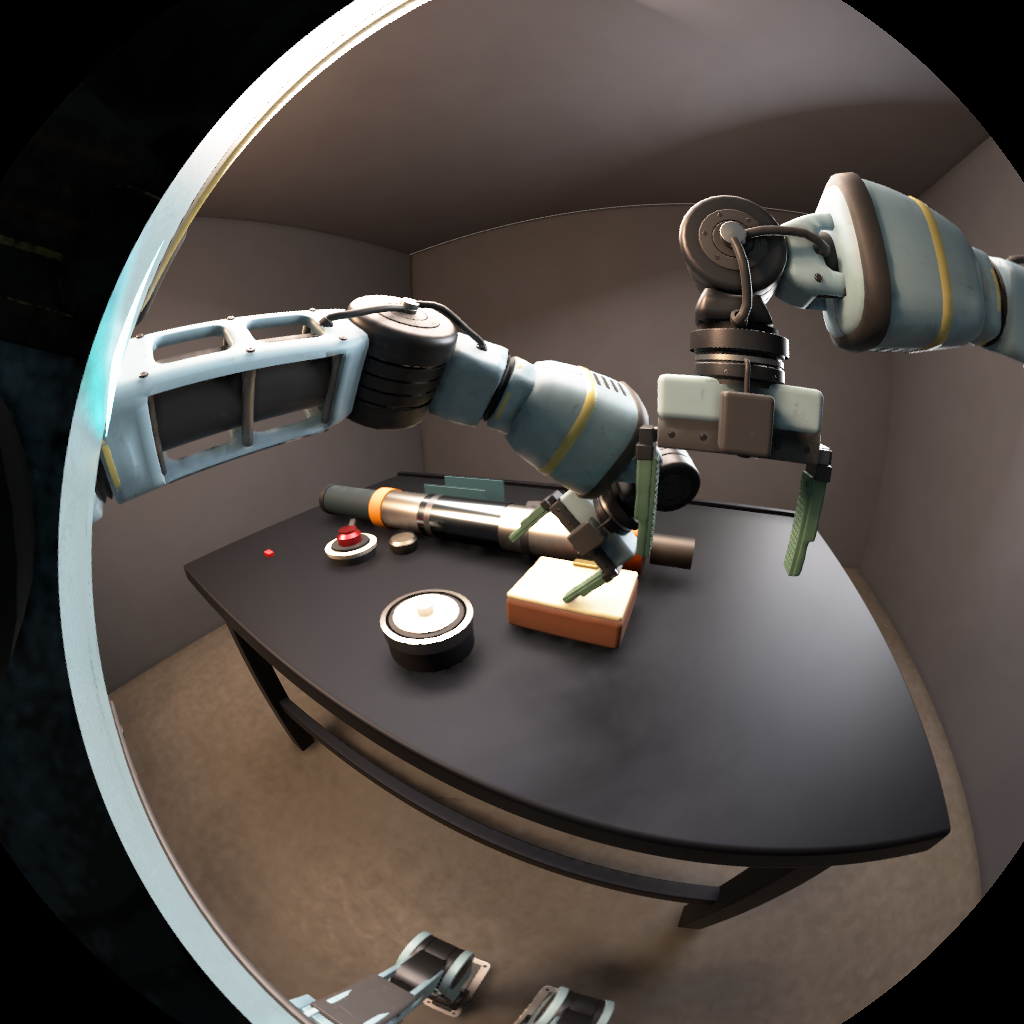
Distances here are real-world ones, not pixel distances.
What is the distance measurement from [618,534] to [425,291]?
3.204 meters

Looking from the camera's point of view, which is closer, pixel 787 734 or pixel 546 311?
pixel 787 734

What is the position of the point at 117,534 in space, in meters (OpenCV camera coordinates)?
(-2.019, 0.115, 1.090)

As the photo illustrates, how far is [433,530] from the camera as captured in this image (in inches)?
33.03

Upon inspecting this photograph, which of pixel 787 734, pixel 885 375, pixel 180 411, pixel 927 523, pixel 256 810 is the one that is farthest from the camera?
pixel 885 375

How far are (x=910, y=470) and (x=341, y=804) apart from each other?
10.456 ft

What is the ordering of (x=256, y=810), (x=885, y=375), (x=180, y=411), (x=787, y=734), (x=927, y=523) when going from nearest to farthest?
(x=180, y=411), (x=787, y=734), (x=256, y=810), (x=927, y=523), (x=885, y=375)

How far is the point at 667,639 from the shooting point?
49.2cm

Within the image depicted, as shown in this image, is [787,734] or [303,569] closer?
[787,734]

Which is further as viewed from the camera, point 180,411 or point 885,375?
point 885,375

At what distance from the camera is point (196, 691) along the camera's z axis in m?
1.173

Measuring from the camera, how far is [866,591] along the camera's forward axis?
1607 millimetres

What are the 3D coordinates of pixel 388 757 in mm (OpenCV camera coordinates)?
(-439, 872, 1051)

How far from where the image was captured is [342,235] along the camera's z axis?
1.990 meters

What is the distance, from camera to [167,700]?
1.061 m

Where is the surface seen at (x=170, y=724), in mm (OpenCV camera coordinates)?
(-1552, 966, 941)

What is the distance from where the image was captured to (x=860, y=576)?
177.7 centimetres

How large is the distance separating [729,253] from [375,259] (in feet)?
10.394

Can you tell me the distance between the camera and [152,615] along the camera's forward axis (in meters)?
1.273

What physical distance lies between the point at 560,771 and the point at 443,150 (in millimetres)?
2295

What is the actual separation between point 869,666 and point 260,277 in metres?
2.985

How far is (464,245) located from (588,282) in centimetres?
114.2

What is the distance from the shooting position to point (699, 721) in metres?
0.342
